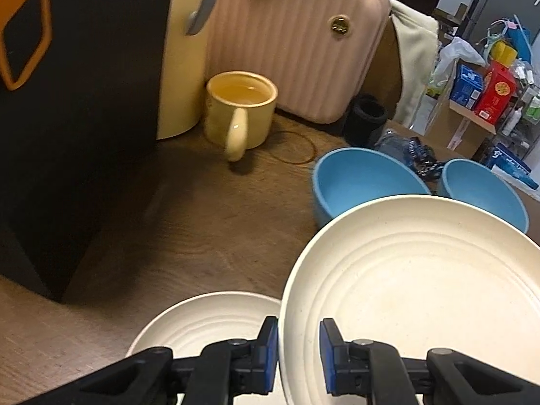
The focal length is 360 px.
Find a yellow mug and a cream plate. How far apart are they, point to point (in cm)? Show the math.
Yellow mug: at (240, 115), depth ≈ 42.0 cm
Cream plate: at (201, 325), depth ≈ 30.9 cm
Gap across the image ≈ 22.8 cm
Depth gap = 42.0 - 30.9 = 11.1 cm
Distance = √(gap across the image² + depth gap²) = √(22.8² + 11.1²) = 25.4 cm
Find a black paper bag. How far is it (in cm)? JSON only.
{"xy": [28, 108], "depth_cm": 18.0}
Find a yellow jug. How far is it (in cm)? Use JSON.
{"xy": [180, 59], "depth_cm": 37.8}
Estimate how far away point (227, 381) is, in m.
0.081
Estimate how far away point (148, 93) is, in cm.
35.3
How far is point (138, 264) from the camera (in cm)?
34.6
